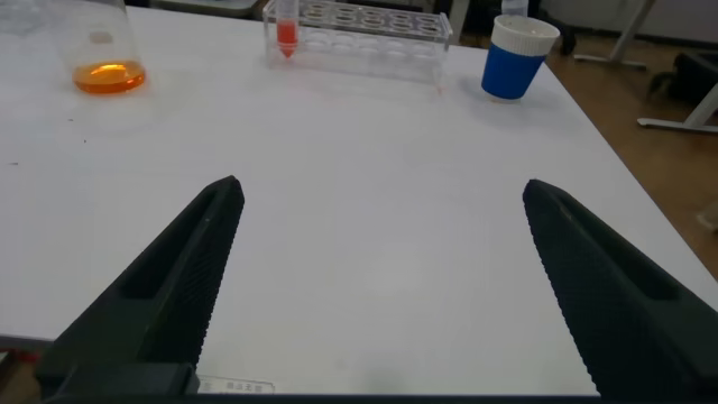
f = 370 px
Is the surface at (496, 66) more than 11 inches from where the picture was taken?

Yes.

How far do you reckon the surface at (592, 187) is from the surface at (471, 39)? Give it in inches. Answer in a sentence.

The actual distance between the surface at (592, 187) and the surface at (471, 39) is close to 110 inches.

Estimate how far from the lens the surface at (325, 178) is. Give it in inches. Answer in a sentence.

The estimated depth of the surface at (325, 178) from the camera is 14 inches.

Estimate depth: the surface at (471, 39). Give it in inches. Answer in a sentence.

The surface at (471, 39) appears at a camera distance of 109 inches.

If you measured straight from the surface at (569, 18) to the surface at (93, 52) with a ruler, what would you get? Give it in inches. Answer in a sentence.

The real-world distance between the surface at (569, 18) and the surface at (93, 52) is approximately 150 inches.

